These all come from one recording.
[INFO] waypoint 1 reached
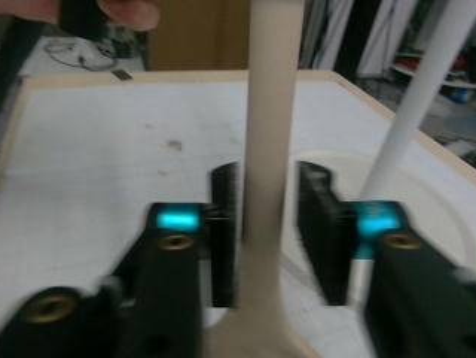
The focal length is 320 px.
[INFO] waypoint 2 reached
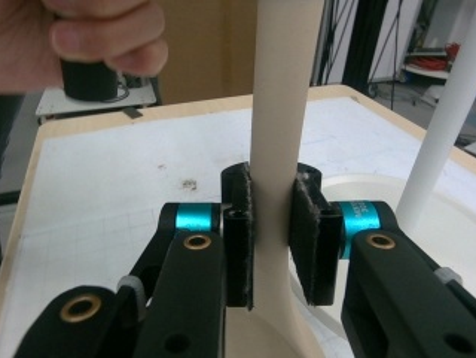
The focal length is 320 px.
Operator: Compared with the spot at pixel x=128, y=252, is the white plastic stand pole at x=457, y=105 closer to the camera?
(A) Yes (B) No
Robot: A
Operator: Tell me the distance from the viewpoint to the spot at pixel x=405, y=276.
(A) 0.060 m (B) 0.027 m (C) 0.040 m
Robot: A
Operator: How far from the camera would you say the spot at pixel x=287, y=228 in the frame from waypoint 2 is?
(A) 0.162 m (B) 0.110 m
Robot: B
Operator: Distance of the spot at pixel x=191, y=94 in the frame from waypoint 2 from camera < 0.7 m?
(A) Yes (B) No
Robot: B
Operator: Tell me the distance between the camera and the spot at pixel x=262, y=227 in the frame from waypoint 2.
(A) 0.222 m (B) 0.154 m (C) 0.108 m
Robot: C
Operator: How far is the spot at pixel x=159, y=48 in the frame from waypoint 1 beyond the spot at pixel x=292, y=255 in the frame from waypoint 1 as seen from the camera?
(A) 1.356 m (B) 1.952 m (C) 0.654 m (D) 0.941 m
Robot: A
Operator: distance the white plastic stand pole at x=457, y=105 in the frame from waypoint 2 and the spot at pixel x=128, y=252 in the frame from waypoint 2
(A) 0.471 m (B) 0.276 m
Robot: B
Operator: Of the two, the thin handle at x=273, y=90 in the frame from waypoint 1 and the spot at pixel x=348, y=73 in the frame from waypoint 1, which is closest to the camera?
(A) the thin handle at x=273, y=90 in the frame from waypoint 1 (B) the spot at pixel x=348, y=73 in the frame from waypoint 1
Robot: A
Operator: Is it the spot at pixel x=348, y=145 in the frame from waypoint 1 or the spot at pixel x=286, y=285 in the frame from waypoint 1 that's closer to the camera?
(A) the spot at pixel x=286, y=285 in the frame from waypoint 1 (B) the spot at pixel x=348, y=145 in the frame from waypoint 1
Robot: A
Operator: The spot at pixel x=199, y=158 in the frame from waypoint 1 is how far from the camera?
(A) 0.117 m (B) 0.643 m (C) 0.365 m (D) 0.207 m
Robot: C
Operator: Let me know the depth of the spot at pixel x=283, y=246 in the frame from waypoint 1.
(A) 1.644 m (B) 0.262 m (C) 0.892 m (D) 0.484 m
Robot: B
